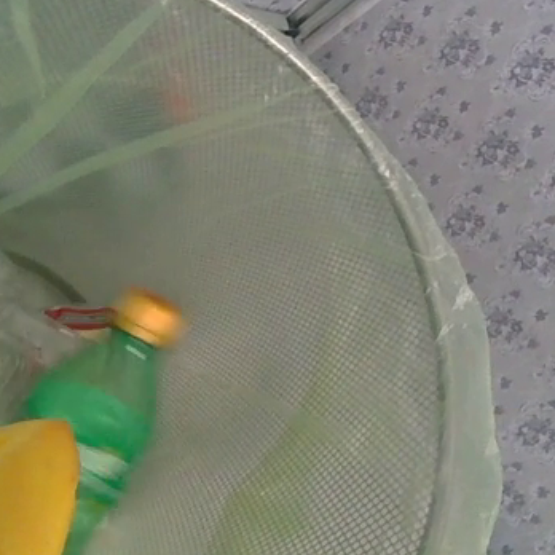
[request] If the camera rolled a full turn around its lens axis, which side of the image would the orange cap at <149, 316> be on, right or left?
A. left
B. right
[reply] A
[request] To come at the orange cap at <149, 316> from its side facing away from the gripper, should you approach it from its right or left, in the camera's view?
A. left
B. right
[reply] A
